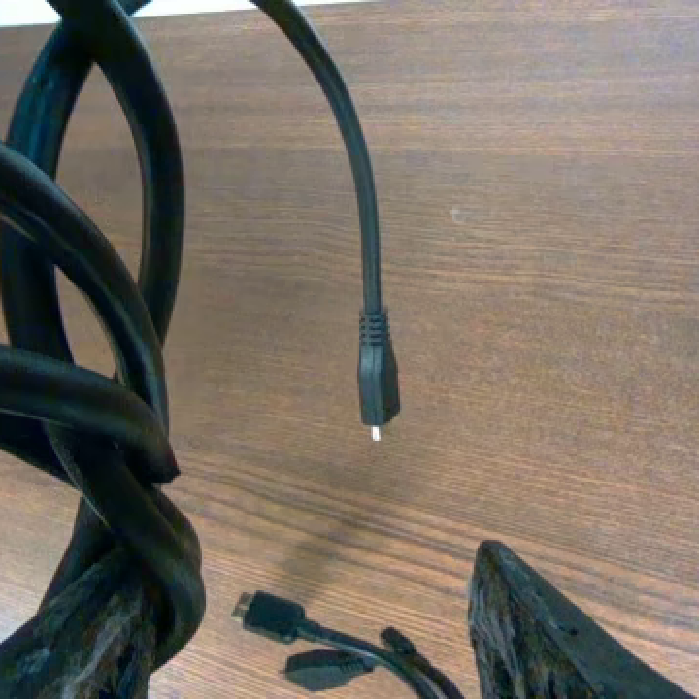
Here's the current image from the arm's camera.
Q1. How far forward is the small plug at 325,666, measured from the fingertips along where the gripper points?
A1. I'd say 5.7 in.

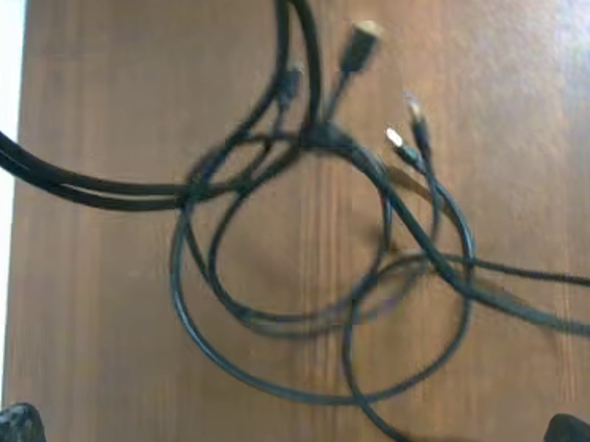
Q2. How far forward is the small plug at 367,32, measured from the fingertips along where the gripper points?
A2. I'd say 16.6 in.

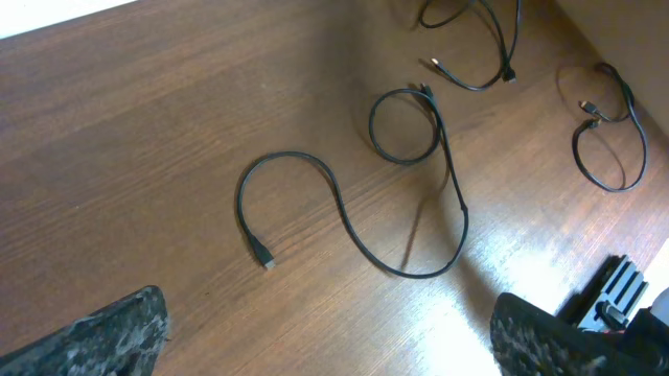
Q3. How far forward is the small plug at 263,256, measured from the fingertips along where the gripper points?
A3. I'd say 10.5 in.

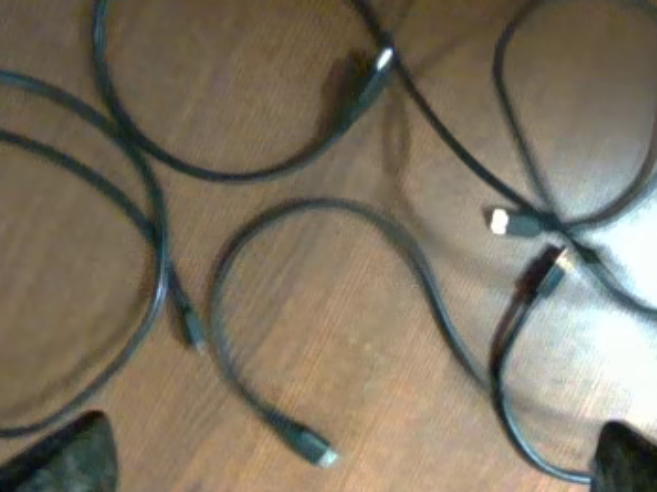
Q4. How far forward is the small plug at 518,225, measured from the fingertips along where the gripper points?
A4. I'd say 10.1 in.

